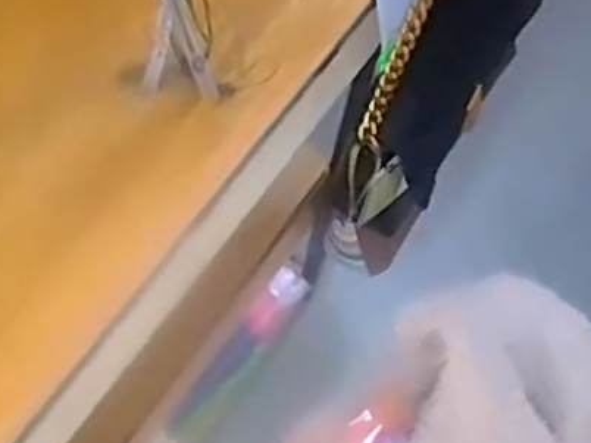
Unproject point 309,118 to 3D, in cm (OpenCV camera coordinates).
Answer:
(1.2, -8.9, 72.8)

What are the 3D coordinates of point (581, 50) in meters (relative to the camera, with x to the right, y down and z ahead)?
(0.791, -0.470, 2.350)

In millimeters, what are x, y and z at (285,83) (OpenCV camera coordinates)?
(-8, -117, 713)

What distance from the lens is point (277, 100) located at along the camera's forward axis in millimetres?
708

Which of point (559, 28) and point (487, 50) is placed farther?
point (559, 28)

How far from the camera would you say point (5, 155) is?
0.677m

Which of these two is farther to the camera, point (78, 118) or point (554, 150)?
point (554, 150)

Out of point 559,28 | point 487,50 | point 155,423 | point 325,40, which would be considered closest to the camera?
point 325,40

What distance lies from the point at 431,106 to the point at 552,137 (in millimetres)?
1760

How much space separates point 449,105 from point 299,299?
2.381 feet

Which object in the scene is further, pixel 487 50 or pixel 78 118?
pixel 487 50

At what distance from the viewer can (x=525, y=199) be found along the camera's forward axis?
8.054 ft

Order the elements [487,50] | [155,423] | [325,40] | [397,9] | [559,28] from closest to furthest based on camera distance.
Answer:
[397,9], [325,40], [487,50], [155,423], [559,28]

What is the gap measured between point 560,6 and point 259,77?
1.841 meters

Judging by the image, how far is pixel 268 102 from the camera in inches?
27.74

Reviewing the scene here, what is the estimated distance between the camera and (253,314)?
4.659ft

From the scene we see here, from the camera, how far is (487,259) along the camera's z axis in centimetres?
244.5

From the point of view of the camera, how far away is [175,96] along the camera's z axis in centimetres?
69.5

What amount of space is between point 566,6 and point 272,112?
185.1cm

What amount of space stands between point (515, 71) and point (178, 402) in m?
1.479

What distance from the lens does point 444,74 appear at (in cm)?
78.4

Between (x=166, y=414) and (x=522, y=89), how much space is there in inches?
59.98

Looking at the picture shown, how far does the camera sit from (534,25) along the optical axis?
233.8 cm
